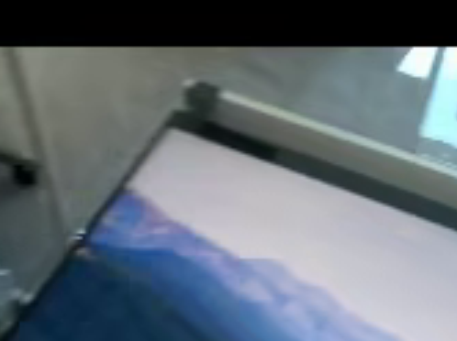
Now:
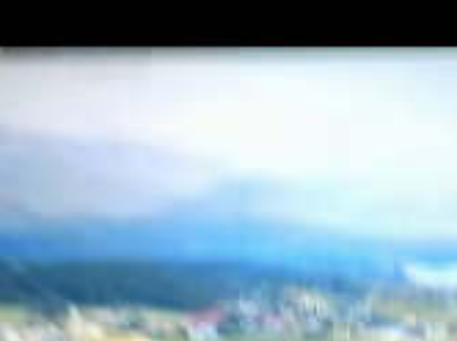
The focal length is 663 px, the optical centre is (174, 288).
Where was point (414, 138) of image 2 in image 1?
out of view
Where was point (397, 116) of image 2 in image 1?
out of view
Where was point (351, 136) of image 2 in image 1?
out of view
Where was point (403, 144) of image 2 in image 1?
out of view
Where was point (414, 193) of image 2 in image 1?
out of view
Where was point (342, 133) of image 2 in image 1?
out of view
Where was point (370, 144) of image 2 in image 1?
out of view
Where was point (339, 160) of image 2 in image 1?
out of view
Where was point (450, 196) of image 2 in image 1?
out of view
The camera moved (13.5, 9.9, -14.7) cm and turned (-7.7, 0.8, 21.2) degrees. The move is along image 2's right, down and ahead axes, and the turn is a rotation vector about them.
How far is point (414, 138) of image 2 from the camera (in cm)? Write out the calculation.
Same point in image 1: out of view, so can't triangulate
Estimated depth ≈ 73.4 cm
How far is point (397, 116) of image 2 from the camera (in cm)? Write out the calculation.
Same point in image 1: out of view, so can't triangulate
Estimated depth ≈ 75.2 cm
